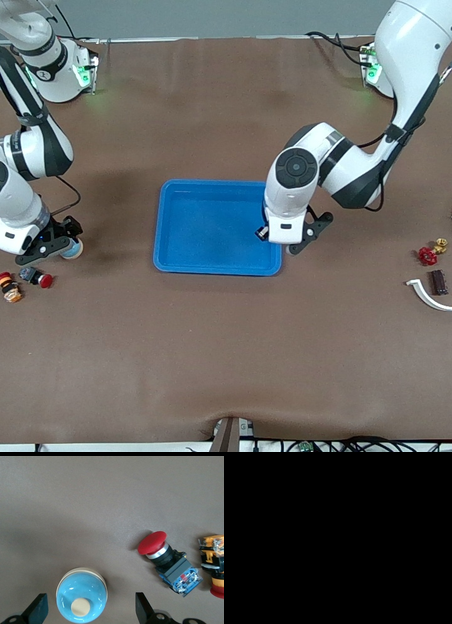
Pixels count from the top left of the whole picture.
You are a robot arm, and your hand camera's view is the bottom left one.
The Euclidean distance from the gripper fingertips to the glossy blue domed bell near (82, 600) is 1.2 cm.
